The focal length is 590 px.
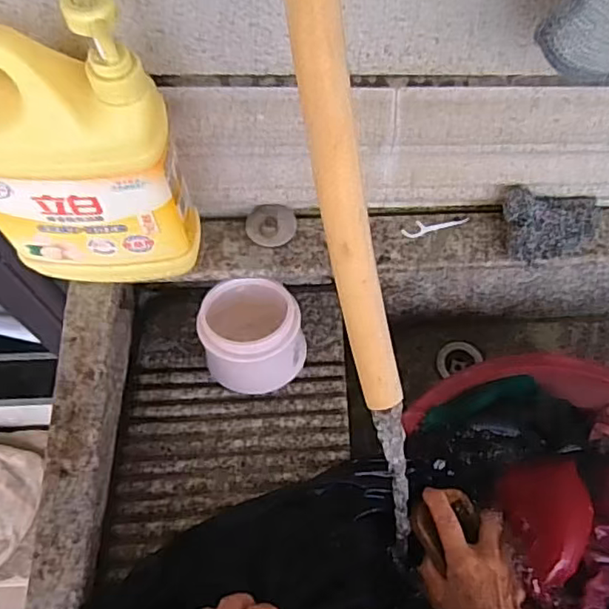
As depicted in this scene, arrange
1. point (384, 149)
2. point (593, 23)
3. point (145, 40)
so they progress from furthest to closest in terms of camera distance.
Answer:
point (384, 149)
point (145, 40)
point (593, 23)

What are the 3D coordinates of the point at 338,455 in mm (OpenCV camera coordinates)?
(34, 146, 551)

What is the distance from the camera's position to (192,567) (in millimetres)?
471

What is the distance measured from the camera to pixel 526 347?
726 mm

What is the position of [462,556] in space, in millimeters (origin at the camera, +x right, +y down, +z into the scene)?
(136, 219, 476)

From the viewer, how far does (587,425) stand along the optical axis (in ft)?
1.878

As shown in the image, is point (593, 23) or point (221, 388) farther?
point (221, 388)

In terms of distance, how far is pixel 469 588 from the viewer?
0.461 metres

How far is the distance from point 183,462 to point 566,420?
14.98 inches

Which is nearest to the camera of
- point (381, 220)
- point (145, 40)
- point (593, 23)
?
point (593, 23)

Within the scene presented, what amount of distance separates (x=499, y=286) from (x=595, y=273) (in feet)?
0.368

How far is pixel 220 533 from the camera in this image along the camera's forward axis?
49.1 centimetres

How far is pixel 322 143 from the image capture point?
271 mm

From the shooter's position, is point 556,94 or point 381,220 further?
point 381,220

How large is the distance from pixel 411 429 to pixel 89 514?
0.289 meters

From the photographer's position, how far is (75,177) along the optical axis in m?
0.431

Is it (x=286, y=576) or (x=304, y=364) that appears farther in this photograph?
(x=304, y=364)

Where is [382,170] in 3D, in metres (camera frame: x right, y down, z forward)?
(0.072, -0.116, 0.535)

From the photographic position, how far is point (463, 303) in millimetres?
714

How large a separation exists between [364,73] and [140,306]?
355 mm

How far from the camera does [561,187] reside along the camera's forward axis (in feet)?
1.794

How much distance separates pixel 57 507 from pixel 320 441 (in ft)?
0.746

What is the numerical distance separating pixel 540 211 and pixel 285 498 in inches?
13.75
